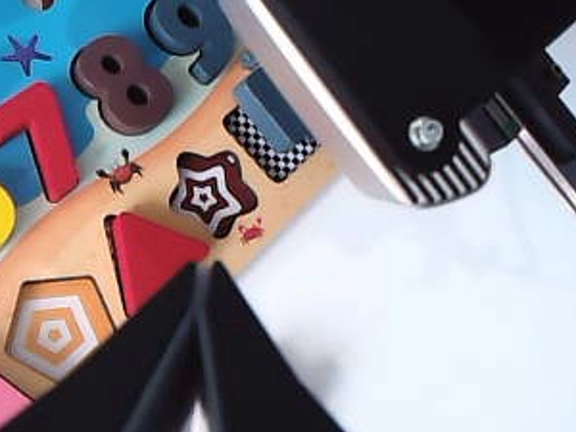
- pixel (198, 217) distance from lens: 0.334m
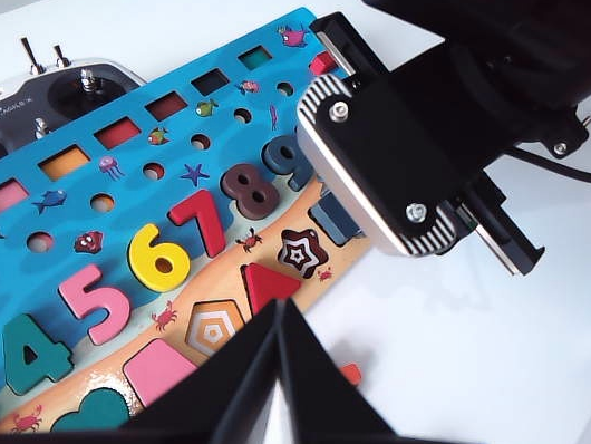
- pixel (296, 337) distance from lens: 0.096m
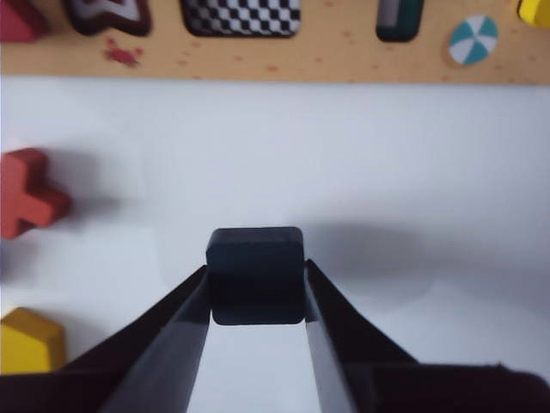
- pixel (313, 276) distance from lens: 0.107m
